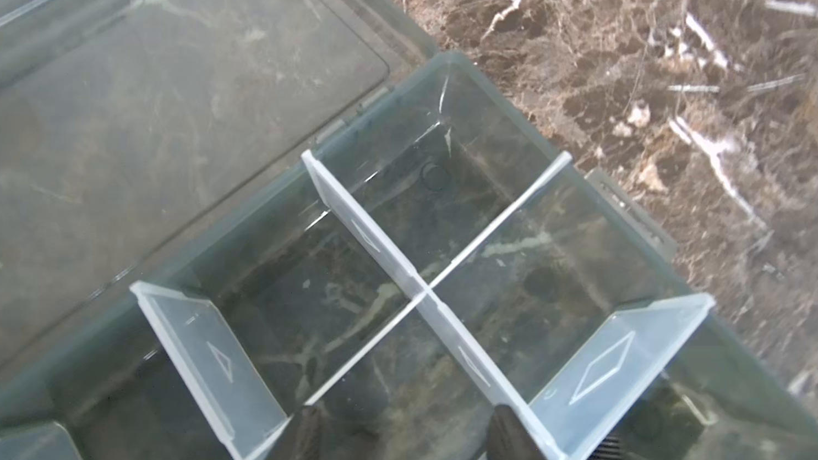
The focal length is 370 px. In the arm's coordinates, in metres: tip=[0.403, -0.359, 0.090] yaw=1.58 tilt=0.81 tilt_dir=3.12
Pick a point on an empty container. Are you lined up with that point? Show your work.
Empty container: pixel (410, 436)
Where the gripper would land if lowered vertically: (398, 396)
Gap right in the image ≈ 0.005 m
Gap up in the image ≈ -0.015 m
Image right, in the arm's axes = (cos(yaw), sin(yaw)) = (cos(1.58), sin(1.58)) = (-0.009, 1.000)
Image up, in the arm's axes = (-sin(yaw), cos(yaw)) = (-1.000, -0.009)
Move = gap right × image right + gap up × image up = 0.005 × (-0.009, 1.000) + (-0.015) × (-1.000, -0.009) = (0.015, 0.005) m
Goal = tip + move = (0.403, -0.359) + (0.015, 0.005) = (0.418, -0.354) m
Length of the move = √(0.015² + 0.005²) = 0.016 m
Lined up (within 0.02 m)? 0.016 < 0.02, so yes
